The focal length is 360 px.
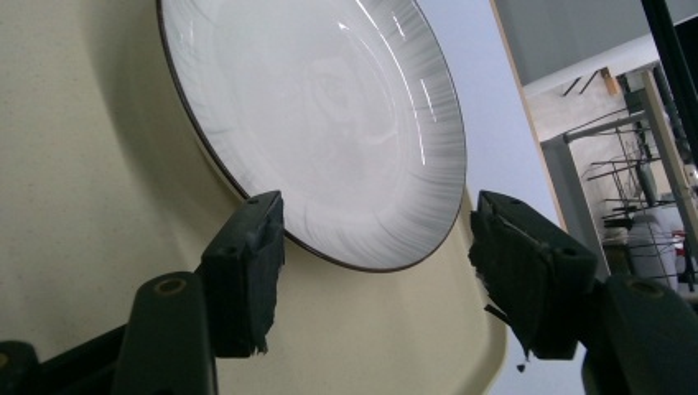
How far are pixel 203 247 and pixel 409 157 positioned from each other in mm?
133

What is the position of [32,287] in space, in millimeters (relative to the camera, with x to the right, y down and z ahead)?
(-88, 25, 99)

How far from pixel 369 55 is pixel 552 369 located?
12.84 inches

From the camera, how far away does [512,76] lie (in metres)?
0.44

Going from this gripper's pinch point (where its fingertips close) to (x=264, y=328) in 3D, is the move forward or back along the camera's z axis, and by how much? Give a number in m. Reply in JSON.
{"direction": "back", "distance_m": 0.034}

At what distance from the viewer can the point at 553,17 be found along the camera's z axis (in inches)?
68.87

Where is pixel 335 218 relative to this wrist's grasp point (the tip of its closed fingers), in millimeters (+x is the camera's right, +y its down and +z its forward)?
(-15, 3, 58)

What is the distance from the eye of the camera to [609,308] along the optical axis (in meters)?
0.06

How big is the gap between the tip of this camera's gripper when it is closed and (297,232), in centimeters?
4.4

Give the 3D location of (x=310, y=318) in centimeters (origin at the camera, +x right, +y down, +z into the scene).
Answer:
(-1.7, 5.4, 15.8)

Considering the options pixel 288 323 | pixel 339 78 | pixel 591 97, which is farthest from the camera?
pixel 591 97

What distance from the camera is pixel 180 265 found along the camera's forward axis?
0.416 feet

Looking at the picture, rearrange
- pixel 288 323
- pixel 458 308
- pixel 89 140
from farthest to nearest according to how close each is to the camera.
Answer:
pixel 458 308 > pixel 288 323 > pixel 89 140

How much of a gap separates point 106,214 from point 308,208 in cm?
7.7

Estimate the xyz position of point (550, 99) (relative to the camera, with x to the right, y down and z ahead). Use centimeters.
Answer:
(177.4, -85.5, 311.9)

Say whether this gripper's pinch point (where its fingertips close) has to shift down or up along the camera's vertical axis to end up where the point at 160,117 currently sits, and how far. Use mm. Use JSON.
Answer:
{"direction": "up", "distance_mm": 36}

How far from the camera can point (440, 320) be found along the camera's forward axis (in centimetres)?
22.2

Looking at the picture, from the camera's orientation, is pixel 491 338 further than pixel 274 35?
Yes

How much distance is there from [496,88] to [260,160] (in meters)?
0.33

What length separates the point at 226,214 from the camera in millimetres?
143

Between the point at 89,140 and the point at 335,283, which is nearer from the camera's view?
the point at 89,140

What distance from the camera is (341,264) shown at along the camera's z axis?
133 millimetres

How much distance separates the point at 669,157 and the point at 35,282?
1.69m

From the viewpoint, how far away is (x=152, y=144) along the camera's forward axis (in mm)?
129

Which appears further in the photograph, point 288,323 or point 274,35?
point 274,35

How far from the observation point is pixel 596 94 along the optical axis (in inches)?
127.61

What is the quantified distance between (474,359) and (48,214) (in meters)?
0.24
